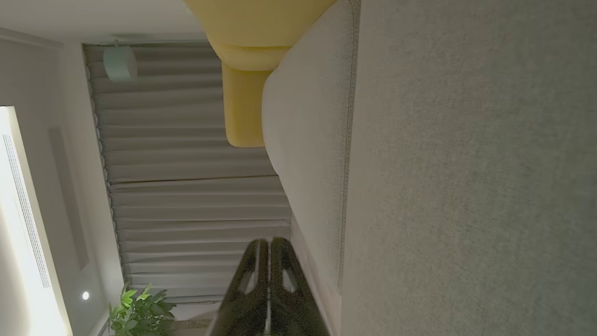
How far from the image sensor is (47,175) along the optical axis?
119.50 inches

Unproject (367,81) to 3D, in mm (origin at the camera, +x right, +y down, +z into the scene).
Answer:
(64, -81, 351)

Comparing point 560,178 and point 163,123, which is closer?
point 560,178

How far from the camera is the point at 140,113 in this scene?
3564mm

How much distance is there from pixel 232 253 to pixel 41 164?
6.986ft

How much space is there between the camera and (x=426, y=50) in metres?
0.234

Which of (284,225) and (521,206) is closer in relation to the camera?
(521,206)

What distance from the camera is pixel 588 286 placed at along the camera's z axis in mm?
121

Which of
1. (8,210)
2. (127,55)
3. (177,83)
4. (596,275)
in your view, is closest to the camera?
(596,275)

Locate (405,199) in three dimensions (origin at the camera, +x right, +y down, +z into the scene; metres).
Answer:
(0.074, 0.023, 0.250)

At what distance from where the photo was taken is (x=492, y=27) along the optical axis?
17.7cm

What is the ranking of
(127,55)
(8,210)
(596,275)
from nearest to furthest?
(596,275)
(8,210)
(127,55)

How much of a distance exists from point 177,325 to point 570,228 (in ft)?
12.611

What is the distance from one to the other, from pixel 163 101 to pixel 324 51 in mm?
3287

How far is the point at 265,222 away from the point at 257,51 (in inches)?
101.63

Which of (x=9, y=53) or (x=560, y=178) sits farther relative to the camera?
(x=9, y=53)

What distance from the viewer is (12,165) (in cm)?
254.1

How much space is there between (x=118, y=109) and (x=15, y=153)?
1.158 metres

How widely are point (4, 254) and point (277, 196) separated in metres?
2.552

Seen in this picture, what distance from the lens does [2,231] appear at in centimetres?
238.3

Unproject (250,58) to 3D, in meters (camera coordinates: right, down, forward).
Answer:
(-0.250, -0.548, 1.838)

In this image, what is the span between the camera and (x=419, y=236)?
8.96 inches

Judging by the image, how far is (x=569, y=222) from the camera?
13.1cm
